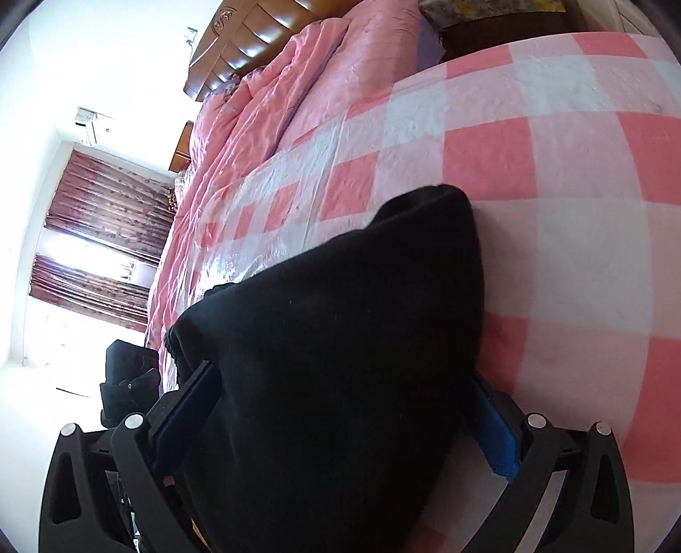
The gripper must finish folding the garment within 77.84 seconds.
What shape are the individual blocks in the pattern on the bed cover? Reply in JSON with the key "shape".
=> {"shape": "roughly square"}
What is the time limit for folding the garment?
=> The time limit for folding the garment is 77.84 seconds.
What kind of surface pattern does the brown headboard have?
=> Padded, tufted panels
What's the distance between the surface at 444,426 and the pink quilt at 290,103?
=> 0.850 m
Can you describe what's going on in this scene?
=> The view is tilted and shows a bedroom with a bed, white walls and a curtained window letting in daylight. A dark piece of fabric lies on the bed, with black gripper fingers close to it at the bottom of the view.
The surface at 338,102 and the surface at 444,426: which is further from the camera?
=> the surface at 338,102
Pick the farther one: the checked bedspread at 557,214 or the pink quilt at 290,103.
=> the pink quilt
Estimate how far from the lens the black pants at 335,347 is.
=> 0.118 m
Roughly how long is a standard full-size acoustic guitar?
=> About 1 metre
